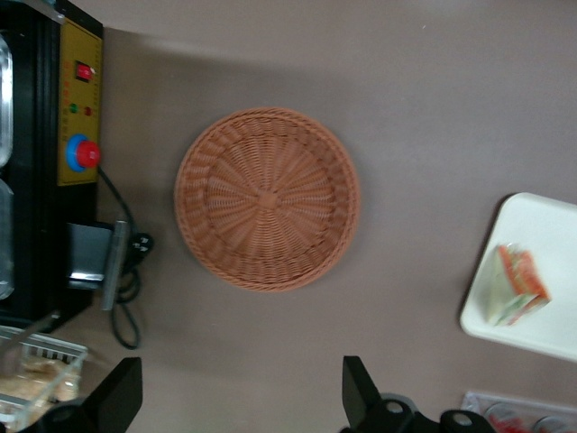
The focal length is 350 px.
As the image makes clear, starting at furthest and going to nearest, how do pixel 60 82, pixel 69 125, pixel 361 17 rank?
pixel 361 17 > pixel 69 125 > pixel 60 82

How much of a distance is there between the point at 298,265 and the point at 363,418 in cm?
47.8

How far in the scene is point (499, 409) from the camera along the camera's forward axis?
643 mm

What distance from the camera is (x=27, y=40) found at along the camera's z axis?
1.404 ft

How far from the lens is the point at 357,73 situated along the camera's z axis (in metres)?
0.565

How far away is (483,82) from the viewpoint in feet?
1.841

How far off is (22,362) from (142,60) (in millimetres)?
549

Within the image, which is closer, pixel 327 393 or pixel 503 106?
pixel 503 106

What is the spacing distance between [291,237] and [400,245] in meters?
0.192

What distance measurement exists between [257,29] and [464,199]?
1.455ft

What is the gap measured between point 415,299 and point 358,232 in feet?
0.528

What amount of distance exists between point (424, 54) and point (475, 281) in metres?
0.395

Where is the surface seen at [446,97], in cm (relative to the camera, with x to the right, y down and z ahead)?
(25.4, -20.1, 56.7)

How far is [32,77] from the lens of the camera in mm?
437

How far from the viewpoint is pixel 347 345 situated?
64.3 centimetres

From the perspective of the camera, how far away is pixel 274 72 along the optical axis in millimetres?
567

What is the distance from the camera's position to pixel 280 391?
0.662 metres

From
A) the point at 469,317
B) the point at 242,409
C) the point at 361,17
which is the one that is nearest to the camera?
the point at 361,17

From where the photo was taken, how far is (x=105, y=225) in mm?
550

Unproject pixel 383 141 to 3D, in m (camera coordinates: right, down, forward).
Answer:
(0.154, -0.133, 0.582)

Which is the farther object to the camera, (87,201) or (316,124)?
(87,201)

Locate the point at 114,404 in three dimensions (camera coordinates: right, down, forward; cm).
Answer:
(-6.0, 6.2, 11.8)

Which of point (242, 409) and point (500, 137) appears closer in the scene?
point (500, 137)
